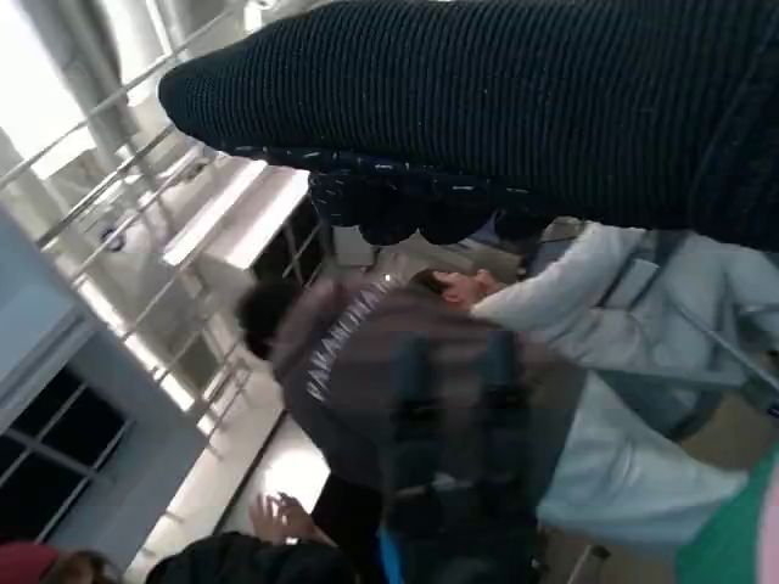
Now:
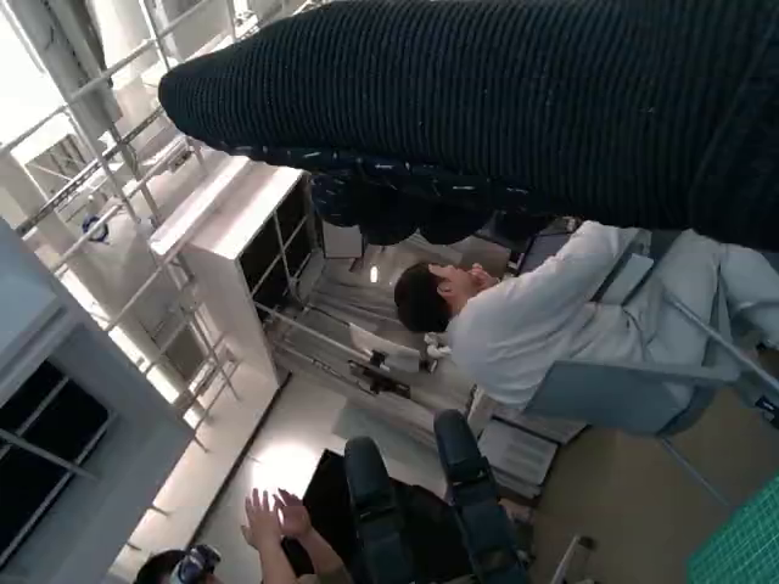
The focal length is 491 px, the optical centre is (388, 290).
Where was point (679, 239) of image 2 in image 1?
[685, 244]
